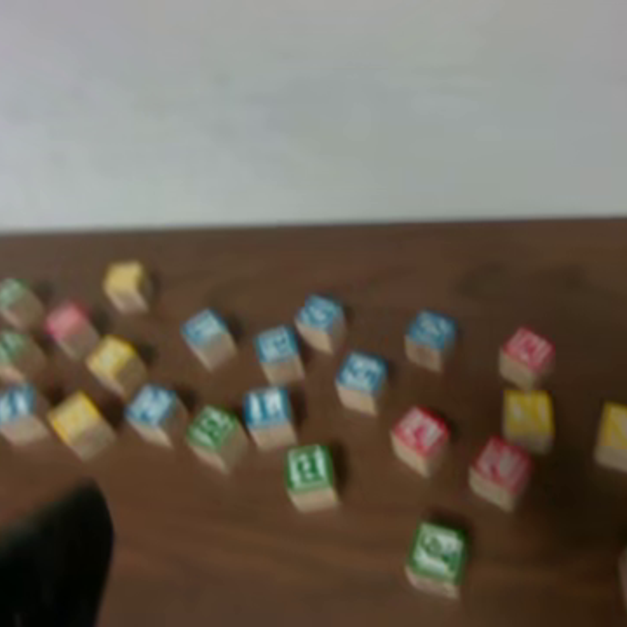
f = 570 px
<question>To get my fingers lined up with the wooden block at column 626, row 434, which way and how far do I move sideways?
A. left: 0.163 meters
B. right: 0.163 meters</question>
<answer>B. right: 0.163 meters</answer>
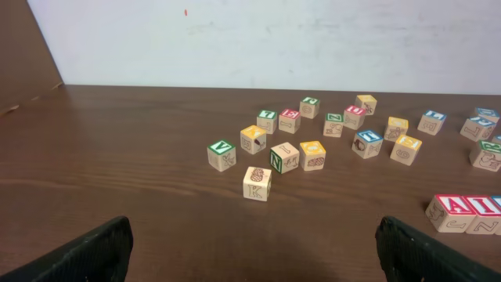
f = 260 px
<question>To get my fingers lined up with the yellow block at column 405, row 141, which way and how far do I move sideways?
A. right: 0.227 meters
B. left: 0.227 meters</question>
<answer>A. right: 0.227 meters</answer>
